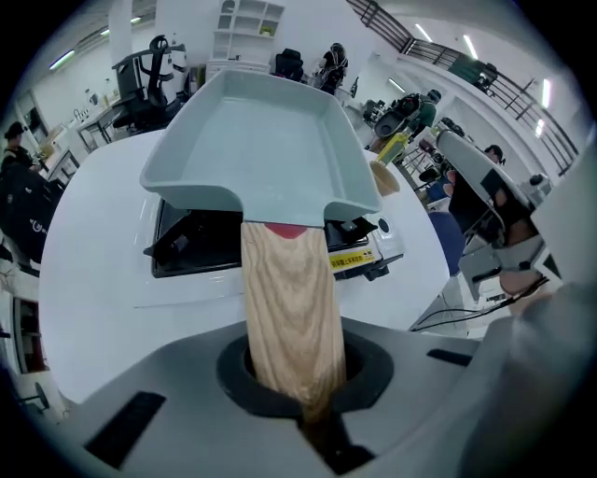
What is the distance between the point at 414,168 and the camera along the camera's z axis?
2737 millimetres

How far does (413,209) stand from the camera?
1.414ft

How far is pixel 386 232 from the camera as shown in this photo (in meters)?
0.176

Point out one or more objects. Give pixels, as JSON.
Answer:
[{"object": "pan", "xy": [267, 140]}, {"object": "stove", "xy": [190, 242]}]

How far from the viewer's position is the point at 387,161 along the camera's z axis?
429 millimetres

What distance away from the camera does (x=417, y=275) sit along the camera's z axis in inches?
11.97

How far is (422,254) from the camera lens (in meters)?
0.345

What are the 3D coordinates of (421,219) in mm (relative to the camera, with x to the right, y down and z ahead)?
(461, -78, 426)

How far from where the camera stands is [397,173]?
1.699 feet

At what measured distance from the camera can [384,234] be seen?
17.3 cm
